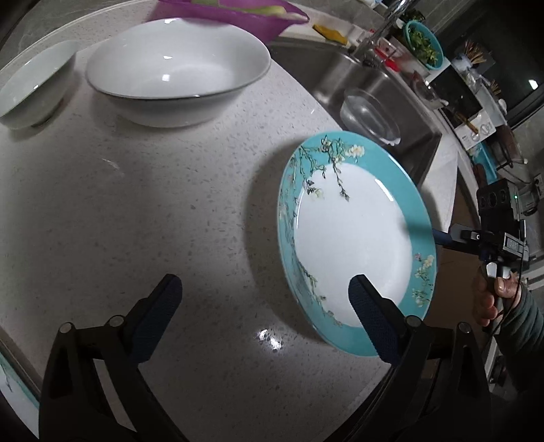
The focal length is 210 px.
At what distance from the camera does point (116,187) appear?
14.1 cm.
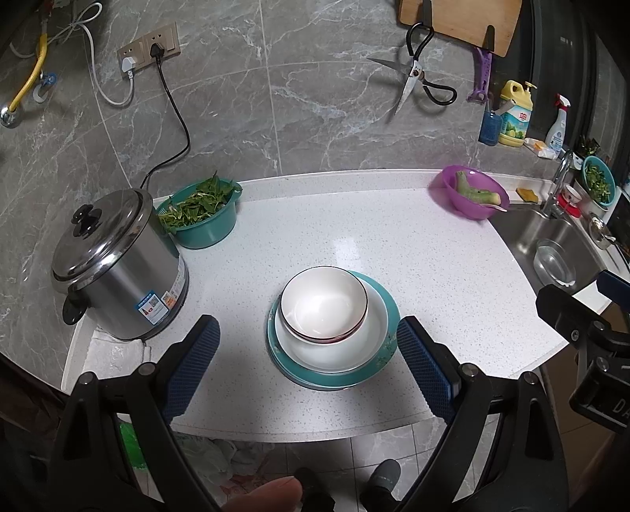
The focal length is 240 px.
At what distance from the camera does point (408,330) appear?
9.6 cm.
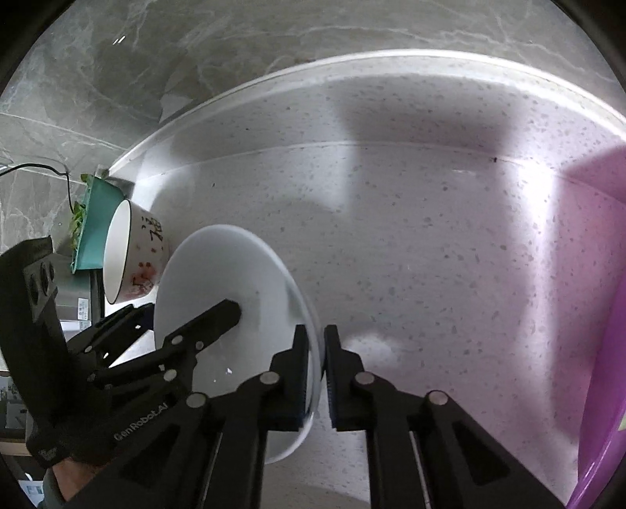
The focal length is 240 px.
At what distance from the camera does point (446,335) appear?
10.6 cm.
